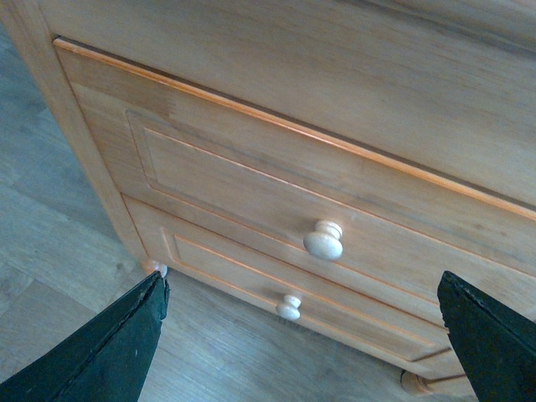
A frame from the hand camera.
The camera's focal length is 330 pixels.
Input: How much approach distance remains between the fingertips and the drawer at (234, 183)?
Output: 12.1 centimetres
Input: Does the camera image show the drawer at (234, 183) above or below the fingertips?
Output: above
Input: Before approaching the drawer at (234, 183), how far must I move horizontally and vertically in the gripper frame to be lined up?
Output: 3.1 centimetres left, then 2.8 centimetres down
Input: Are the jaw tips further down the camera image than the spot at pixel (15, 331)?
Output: no
